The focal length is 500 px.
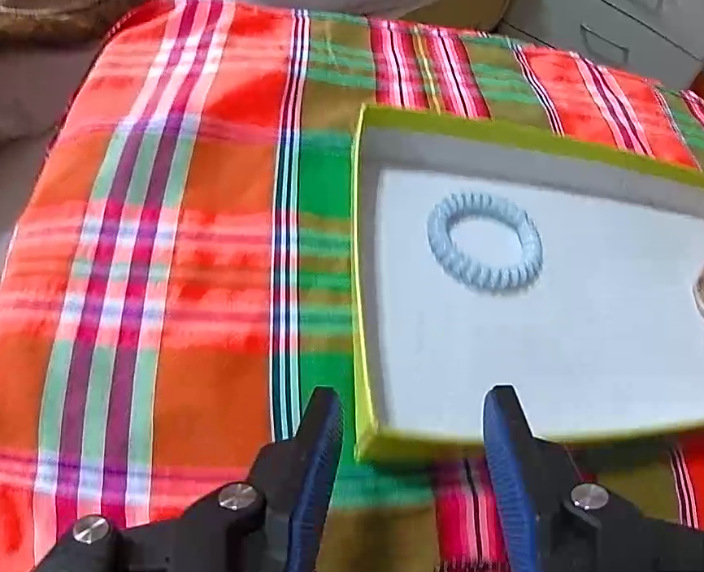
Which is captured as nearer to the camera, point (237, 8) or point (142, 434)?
point (142, 434)

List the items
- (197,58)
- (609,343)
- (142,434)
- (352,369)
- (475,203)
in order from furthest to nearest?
(197,58) > (475,203) > (609,343) > (352,369) > (142,434)

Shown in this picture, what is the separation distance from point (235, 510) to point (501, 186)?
0.215m

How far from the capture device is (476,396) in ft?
0.596

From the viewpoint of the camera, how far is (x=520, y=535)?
0.075m

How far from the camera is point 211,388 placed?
0.551ft

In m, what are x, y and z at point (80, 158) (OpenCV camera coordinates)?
(-0.133, -0.059, 0.210)

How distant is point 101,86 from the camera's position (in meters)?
0.243

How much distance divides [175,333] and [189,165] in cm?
8.4

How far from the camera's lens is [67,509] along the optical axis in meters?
0.133

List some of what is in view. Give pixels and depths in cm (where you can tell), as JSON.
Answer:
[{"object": "cloth-covered counter", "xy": [158, 234], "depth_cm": 19.7}, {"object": "tray", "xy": [374, 299]}, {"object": "pale blue coil hair tie", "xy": [485, 242]}]

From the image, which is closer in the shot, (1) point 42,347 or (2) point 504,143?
(1) point 42,347

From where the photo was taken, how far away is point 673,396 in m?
0.194

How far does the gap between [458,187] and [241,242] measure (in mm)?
110

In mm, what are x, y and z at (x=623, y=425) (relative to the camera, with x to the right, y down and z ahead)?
(113, 60, 183)

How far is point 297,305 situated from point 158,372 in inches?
2.35

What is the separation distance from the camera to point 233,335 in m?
0.181

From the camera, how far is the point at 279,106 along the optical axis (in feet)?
0.821
